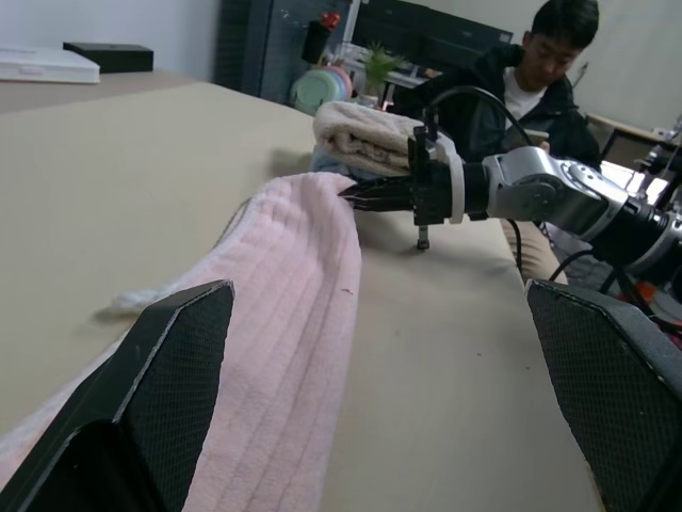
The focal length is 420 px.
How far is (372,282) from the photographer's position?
0.34 metres

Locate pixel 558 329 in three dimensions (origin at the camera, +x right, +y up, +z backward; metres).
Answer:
(0.046, -0.015, -0.088)

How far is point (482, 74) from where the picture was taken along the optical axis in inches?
49.83

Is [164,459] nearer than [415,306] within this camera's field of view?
Yes

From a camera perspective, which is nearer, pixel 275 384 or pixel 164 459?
pixel 164 459

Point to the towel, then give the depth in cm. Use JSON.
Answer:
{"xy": [289, 321], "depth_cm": 26.6}

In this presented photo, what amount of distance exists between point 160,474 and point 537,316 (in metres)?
0.08

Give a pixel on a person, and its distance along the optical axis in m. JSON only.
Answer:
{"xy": [533, 75], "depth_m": 1.187}

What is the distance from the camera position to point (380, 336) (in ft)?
0.92

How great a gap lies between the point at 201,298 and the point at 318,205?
305 millimetres

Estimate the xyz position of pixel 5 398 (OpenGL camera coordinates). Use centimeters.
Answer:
(-14.4, -6.1, -17.9)

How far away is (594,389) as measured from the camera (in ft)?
0.25

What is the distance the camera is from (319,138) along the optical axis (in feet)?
1.54

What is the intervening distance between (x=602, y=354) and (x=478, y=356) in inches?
9.05

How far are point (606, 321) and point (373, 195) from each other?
327 millimetres

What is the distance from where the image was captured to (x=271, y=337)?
0.25 m

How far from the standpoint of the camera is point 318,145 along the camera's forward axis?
0.48m

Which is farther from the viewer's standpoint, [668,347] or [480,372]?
[480,372]

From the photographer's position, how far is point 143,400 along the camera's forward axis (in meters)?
0.06
